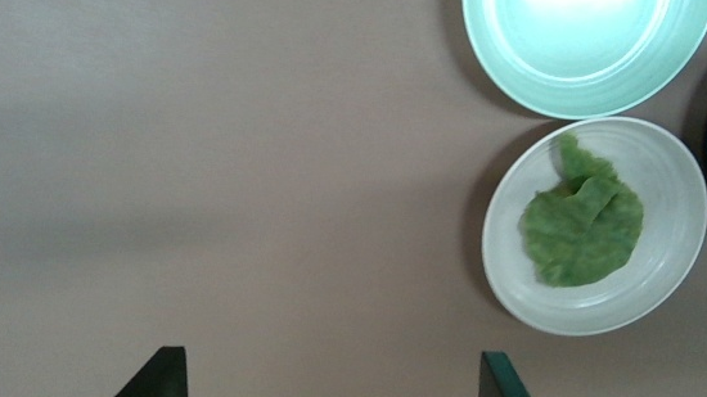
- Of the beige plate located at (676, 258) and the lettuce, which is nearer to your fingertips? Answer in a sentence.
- The closer one is the lettuce.
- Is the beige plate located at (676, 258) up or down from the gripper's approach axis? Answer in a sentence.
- Shift down.
